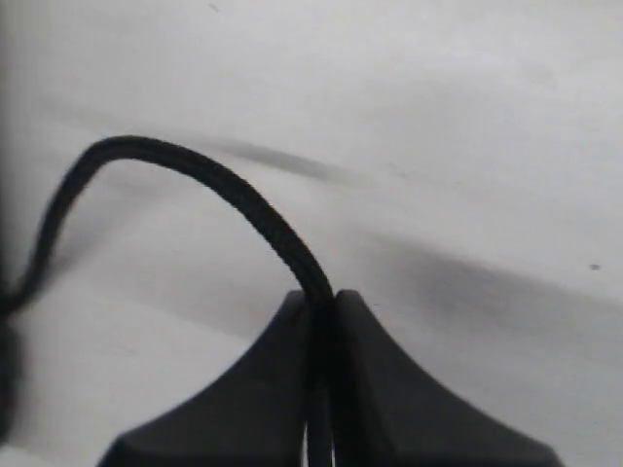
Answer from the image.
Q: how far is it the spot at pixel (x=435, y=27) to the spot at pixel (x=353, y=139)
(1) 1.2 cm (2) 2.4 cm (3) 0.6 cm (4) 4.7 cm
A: 4
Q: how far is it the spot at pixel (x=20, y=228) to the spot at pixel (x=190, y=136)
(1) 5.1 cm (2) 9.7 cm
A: 2
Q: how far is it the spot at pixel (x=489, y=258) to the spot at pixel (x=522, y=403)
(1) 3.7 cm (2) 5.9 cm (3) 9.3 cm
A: 2
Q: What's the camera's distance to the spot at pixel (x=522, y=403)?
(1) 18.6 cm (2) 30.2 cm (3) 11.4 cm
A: 1
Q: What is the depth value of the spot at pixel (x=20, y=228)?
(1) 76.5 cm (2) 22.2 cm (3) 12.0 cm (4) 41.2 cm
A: 2
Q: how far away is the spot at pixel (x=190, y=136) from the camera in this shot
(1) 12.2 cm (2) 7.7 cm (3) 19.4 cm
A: 3
